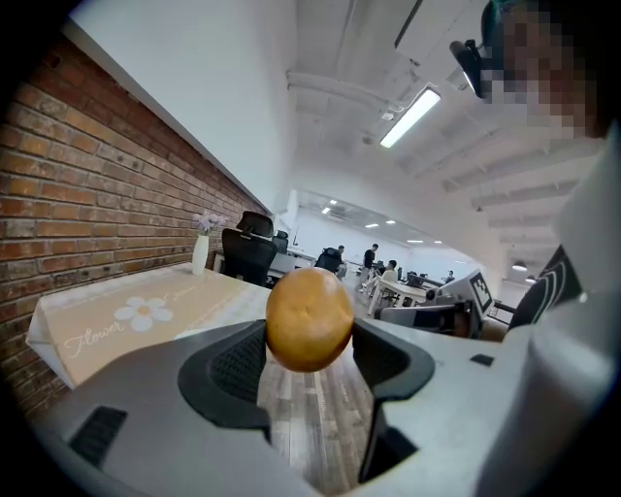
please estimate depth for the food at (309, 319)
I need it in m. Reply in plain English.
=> It's about 0.078 m away.
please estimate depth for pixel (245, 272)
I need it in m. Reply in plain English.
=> It's about 1.256 m away.
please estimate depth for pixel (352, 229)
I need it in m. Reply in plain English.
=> It's about 5.340 m away.
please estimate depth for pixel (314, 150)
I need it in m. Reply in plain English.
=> It's about 2.993 m away.
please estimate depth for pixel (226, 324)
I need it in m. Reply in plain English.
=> It's about 0.403 m away.
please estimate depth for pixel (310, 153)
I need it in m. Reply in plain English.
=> It's about 2.996 m away.
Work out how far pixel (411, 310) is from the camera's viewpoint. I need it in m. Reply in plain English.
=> It's about 0.141 m away.
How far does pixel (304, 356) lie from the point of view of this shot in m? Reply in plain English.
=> I'd say 0.075 m.
